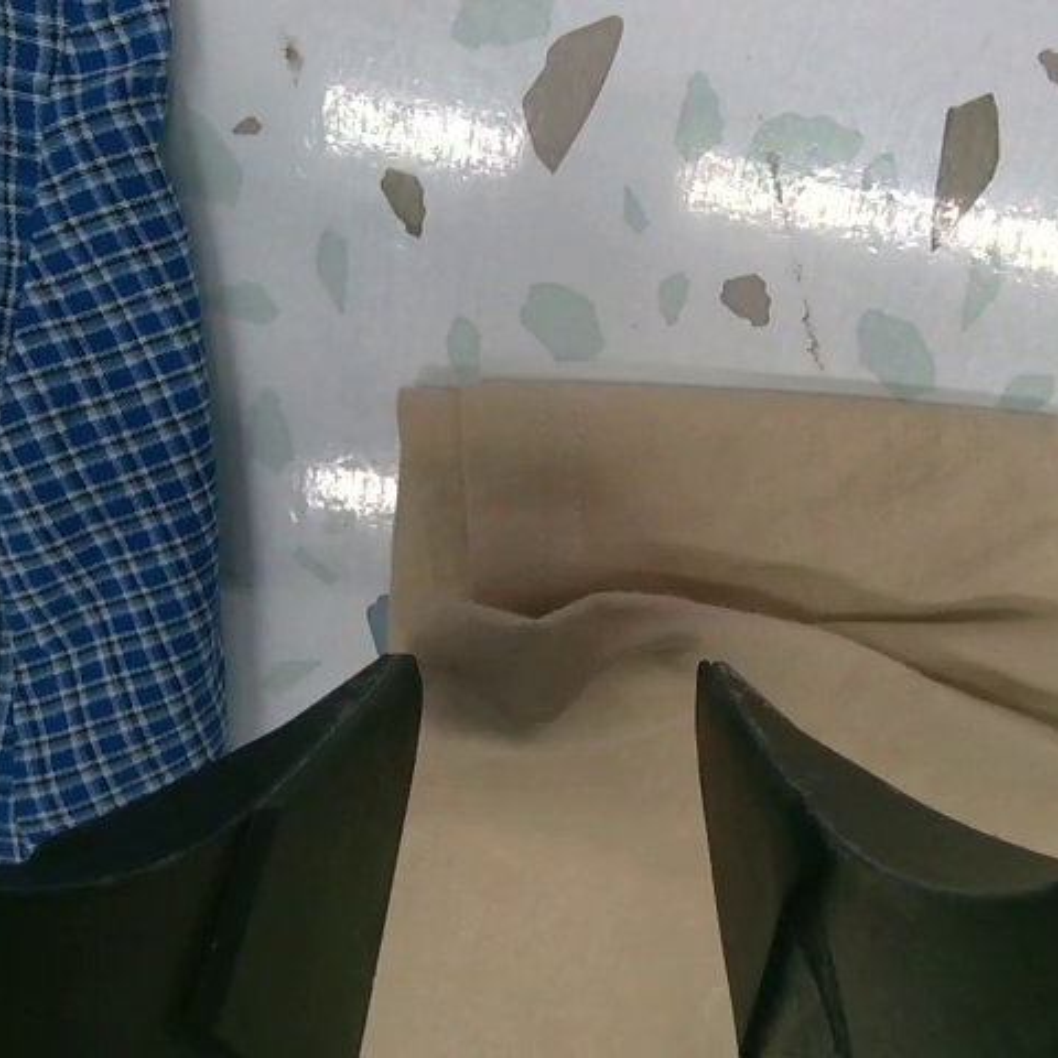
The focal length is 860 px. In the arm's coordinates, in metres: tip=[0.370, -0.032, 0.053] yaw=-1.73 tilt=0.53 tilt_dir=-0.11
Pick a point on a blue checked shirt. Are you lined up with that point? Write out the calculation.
Blue checked shirt: pixel (51, 629)
Going straight down, the gripper lands at: (564, 618)
Error right in the picture ≈ -0.097 m
Error up in the picture ≈ 0.001 m
Picture right, in the arm's axes = (cos(yaw), sin(yaw)) = (cos(-1.73), sin(-1.73)) = (-0.159, -0.987)
Picture up, in the arm's axes = (-sin(yaw), cos(yaw)) = (0.987, -0.159)
Move = error right · picture right + error up · picture up = -0.097 · (-0.159, -0.987) + 0.001 · (0.987, -0.159) = (0.016, 0.096) m
Goal = tip + move = (0.370, -0.032) + (0.016, 0.096) = (0.386, 0.064) m
Distance to move = √(0.016² + 0.096²) = 0.097 m
Lined up (within 0.02 m)? 0.097 ≥ 0.02, so no
